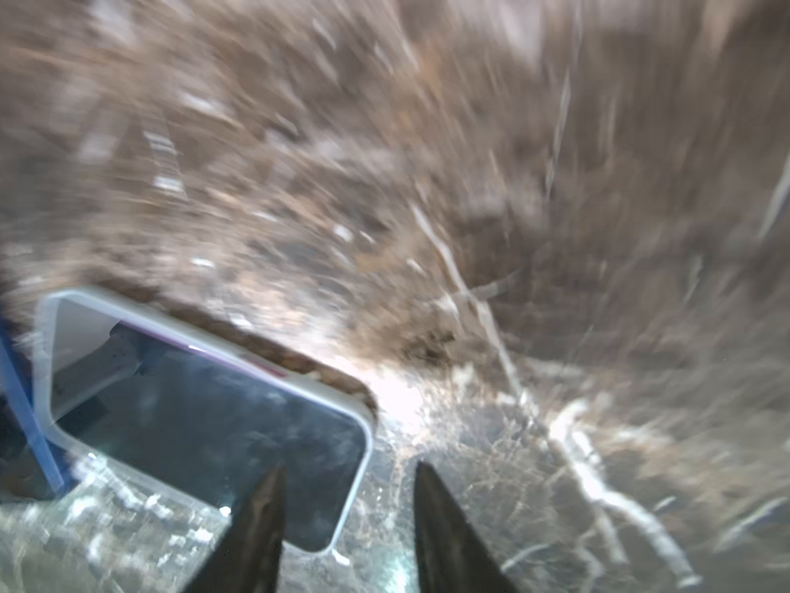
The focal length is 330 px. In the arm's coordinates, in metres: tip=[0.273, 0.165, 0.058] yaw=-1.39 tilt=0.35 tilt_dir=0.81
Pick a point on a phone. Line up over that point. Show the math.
Phone: at (150, 394)
Going straight down, the gripper lands at: (364, 415)
Gap right in the picture: about -0.095 m
Gap up in the picture: about 0.000 m
Picture right, in the arm's axes = (cos(yaw), sin(yaw)) = (cos(-1.39), sin(-1.39)) = (0.180, -0.984)
Picture up, in the arm's axes = (-sin(yaw), cos(yaw)) = (0.984, 0.180)
Move = gap right * picture right + gap up * picture up = -0.095 * (0.180, -0.984) + 0.000 * (0.984, 0.180) = (-0.017, 0.093) m
Target = tip + move = (0.273, 0.165) + (-0.017, 0.093) = (0.256, 0.258) m
Length of the move = sqrt((-0.017)^2 + 0.093^2) = 0.095 m
Lined up to begin with (within 0.02 m)? 0.095 >= 0.02, so no
